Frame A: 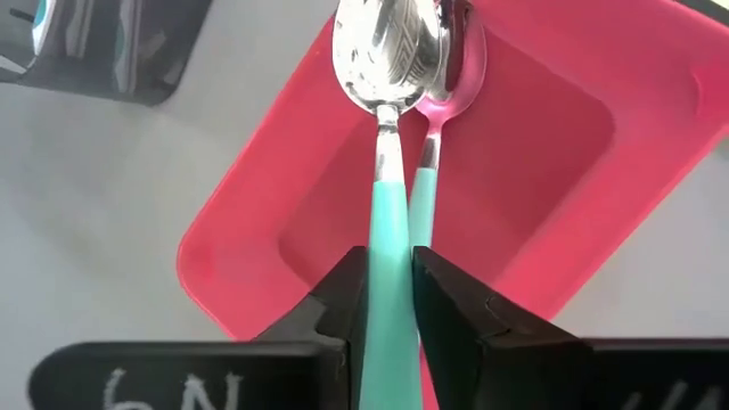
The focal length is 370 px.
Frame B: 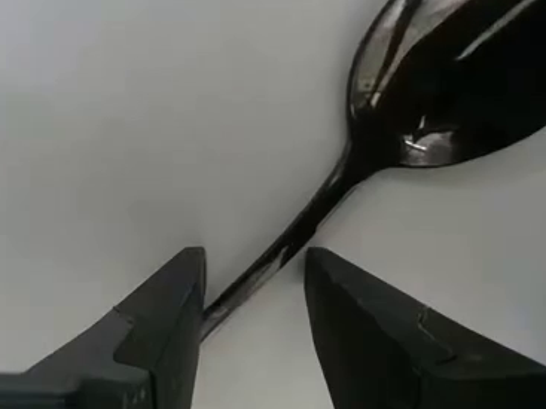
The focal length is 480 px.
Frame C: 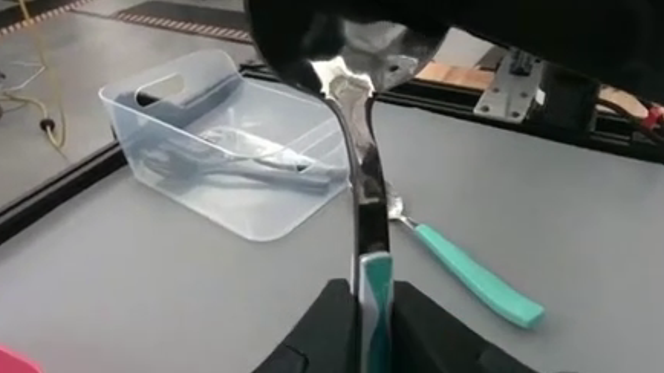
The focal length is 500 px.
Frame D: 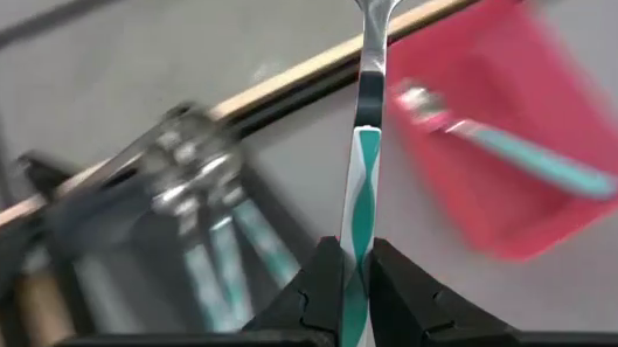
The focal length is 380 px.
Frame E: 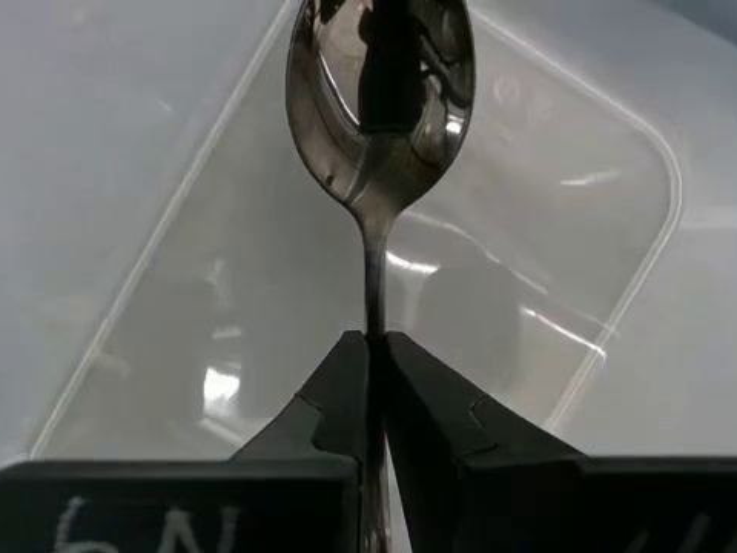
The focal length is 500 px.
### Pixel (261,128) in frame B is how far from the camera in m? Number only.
0.094

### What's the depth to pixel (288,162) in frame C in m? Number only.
0.451

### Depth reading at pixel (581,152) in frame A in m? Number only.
0.177

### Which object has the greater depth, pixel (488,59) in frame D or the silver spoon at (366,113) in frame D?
pixel (488,59) in frame D

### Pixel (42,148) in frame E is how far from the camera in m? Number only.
0.128

